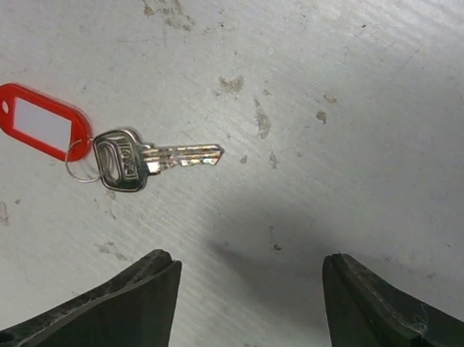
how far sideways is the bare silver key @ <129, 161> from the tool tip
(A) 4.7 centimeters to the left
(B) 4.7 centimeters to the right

(A)

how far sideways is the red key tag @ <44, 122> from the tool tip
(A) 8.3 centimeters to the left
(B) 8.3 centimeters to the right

(A)

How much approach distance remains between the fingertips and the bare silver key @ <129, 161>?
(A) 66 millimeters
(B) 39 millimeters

(B)

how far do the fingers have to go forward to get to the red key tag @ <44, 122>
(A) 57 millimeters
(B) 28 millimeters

(A)

